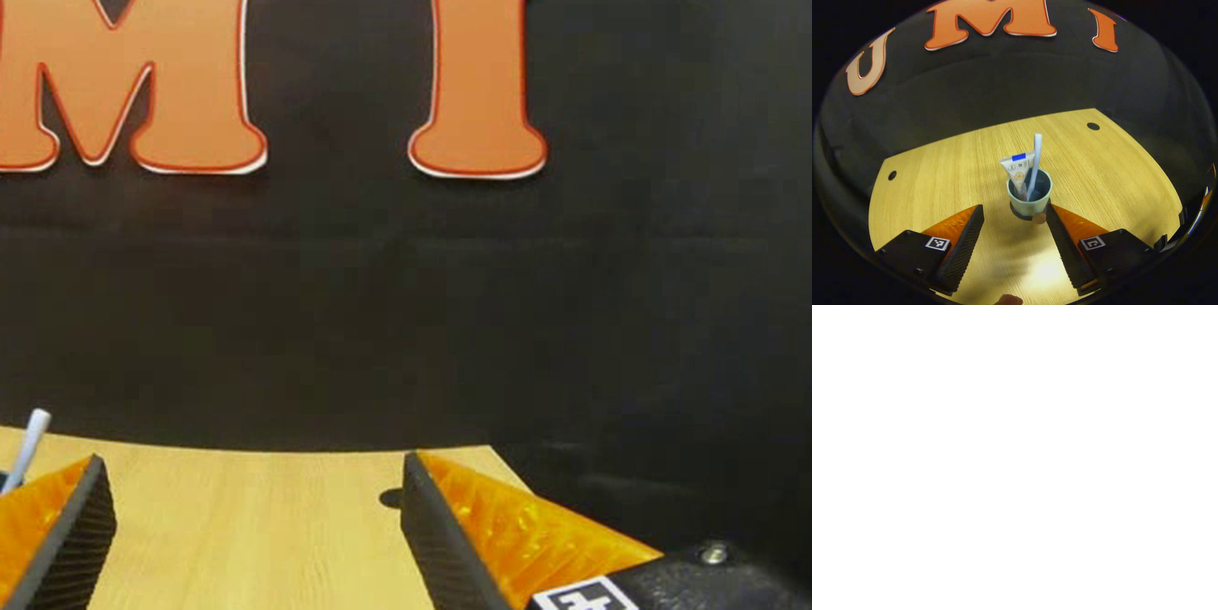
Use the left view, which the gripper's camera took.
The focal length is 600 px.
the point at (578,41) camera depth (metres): 0.613
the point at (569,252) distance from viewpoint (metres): 0.678
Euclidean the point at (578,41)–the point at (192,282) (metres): 0.563
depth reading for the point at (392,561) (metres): 0.495
